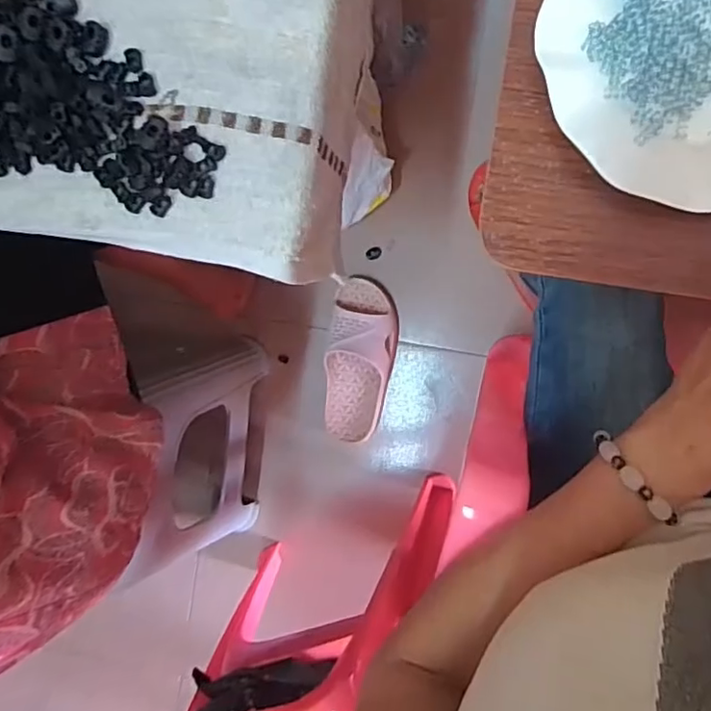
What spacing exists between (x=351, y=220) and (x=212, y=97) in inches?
17.24

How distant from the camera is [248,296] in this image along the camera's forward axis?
88.3 cm

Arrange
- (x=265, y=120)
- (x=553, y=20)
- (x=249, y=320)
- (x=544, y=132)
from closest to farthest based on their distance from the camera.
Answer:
(x=553, y=20) < (x=544, y=132) < (x=265, y=120) < (x=249, y=320)

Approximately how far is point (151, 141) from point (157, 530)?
0.46m

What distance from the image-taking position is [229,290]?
0.84 metres

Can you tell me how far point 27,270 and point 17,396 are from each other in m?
0.11

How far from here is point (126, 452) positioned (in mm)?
559

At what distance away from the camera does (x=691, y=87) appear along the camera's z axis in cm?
30.2

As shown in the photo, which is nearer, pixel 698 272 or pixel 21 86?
pixel 698 272

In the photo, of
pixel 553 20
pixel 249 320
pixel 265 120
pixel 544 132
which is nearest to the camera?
pixel 553 20

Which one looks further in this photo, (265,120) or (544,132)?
(265,120)

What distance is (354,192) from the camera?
2.595 ft

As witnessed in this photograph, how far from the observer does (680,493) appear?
0.30 m

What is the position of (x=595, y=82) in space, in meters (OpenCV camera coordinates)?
(0.138, -0.157, 0.310)

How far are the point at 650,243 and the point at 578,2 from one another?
0.472ft

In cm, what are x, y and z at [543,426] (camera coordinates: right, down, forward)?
(15.1, 5.6, 45.5)

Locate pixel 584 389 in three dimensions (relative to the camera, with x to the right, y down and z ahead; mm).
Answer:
(171, 25, 417)

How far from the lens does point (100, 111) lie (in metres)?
0.41

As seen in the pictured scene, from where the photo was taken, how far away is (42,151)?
41.9cm

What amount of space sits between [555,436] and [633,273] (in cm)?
15.8

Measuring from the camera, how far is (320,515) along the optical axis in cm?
88.1

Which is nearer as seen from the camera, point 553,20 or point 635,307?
point 553,20

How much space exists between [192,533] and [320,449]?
201mm
